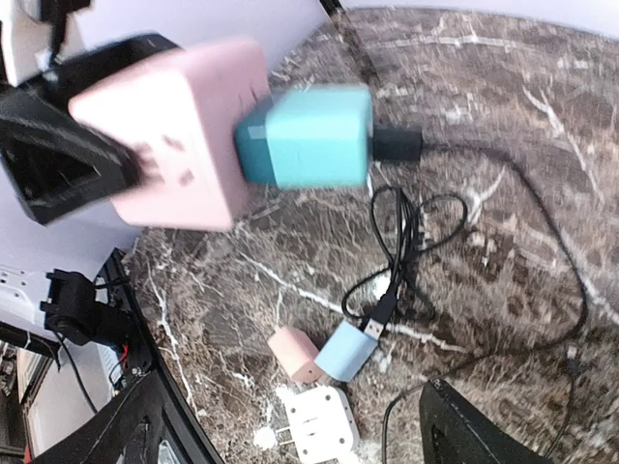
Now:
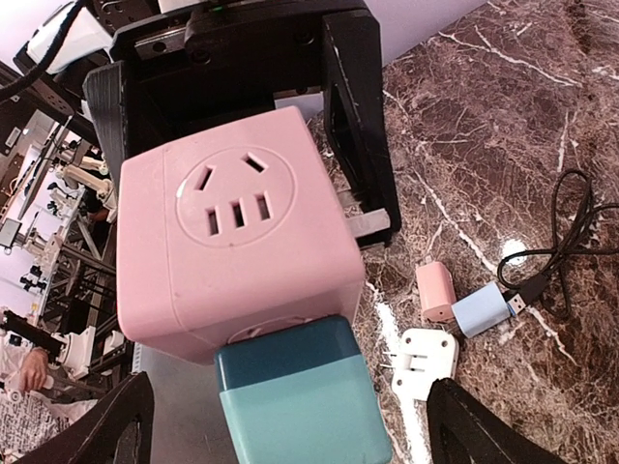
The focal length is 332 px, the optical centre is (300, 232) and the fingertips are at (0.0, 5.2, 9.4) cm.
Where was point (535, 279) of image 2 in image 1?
[383, 299]
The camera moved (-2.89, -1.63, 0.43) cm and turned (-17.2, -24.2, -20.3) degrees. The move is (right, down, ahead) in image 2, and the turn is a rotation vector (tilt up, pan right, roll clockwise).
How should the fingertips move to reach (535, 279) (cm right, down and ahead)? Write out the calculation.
Same point in image 1: (383, 299)
Lens distortion: too large to triangulate
Depth by eye ≈ 21.0 cm
Right of the camera ≈ 18.1 cm
Down from the camera ≈ 3.6 cm
Offset = (right, down, depth) − fingertips = (18.1, 3.6, 21.0) − (0.0, 5.2, 9.4) = (18.1, -1.6, 11.6) cm
Would closing now pinch that exact spot? no
